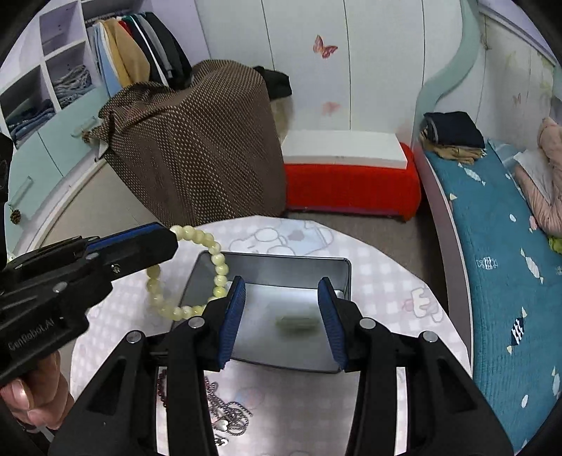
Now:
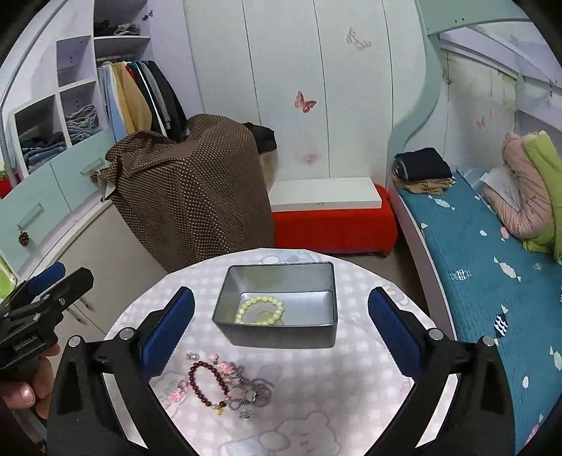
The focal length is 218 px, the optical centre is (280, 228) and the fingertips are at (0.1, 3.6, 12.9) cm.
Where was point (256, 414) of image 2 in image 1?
[229, 442]
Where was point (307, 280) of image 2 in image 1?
[312, 274]
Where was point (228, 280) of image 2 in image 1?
[198, 267]
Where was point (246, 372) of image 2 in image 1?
[219, 392]
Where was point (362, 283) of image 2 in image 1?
[388, 281]
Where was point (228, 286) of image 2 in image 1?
[200, 276]
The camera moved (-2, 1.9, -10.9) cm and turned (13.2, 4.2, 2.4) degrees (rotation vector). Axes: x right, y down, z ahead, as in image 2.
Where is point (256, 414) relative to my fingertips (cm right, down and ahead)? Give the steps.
Match in image 1: (229, 442)
Lens distortion: too large to triangulate
Depth ≈ 18.3 cm
Right of the camera ≈ -2.8 cm
Down from the camera ≈ 21.8 cm
From the fingertips = (right, down, depth) - fingertips = (-2.8, 21.8, 18.3) - (0.1, 3.6, 12.9) = (-2.9, 18.2, 5.4) cm
Would the fingertips close on that exact spot? no
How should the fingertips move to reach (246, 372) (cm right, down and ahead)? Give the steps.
Match in image 1: (219, 392)
Lens distortion: too large to triangulate
Depth ≈ 23.2 cm
Right of the camera ≈ -4.5 cm
Down from the camera ≈ 18.5 cm
From the fingertips = (right, down, depth) - fingertips = (-4.5, 18.5, 23.2) - (0.1, 3.6, 12.9) = (-4.6, 14.9, 10.3) cm
Would the fingertips close on that exact spot? no
